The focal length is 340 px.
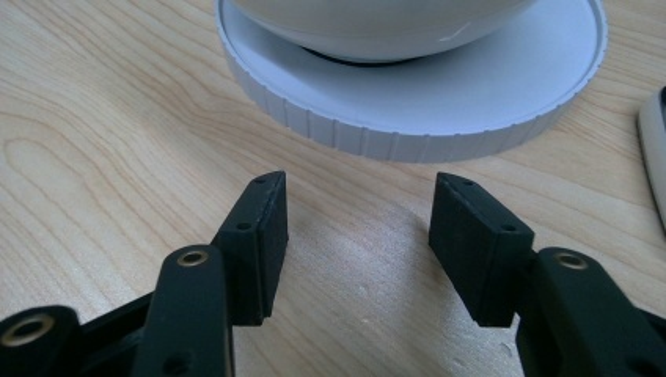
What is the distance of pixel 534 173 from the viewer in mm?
121

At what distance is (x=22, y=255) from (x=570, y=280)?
14.5cm

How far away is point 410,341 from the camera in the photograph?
0.307 ft

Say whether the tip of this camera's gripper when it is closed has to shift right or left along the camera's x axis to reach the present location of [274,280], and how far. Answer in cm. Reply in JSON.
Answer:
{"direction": "left", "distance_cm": 2.2}

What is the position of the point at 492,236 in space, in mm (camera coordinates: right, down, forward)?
(31, 9, 67)

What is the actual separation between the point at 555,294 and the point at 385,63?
0.327 ft

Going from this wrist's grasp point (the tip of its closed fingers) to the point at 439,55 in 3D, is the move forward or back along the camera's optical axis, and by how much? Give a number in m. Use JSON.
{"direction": "forward", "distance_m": 0.020}

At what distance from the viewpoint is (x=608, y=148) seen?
0.415ft

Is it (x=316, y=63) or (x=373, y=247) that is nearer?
(x=373, y=247)

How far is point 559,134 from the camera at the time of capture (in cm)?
13.0

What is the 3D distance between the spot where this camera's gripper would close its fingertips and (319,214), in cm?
1.3

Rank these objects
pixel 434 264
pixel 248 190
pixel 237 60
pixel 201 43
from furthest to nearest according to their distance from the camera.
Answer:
pixel 201 43, pixel 237 60, pixel 434 264, pixel 248 190

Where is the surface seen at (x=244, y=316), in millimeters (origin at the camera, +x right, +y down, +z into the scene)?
(-19, 27, 72)

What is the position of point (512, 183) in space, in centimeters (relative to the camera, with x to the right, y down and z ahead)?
(6.3, -0.2, 11.9)

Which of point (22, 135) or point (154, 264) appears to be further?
point (22, 135)

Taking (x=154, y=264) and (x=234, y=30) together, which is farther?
(x=234, y=30)

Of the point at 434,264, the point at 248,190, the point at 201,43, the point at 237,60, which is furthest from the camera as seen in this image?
the point at 201,43

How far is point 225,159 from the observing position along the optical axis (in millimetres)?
124

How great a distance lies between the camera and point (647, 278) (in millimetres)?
102

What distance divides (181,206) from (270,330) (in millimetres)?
51

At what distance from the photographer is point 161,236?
10.9cm

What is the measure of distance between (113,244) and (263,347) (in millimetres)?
59

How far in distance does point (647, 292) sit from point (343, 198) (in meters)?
0.095

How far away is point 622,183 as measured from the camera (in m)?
0.119

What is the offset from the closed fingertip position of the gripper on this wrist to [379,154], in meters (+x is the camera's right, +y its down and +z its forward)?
(0.008, -0.018, 0.009)

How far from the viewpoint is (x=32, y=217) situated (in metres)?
0.112

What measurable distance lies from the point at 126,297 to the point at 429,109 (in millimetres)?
113
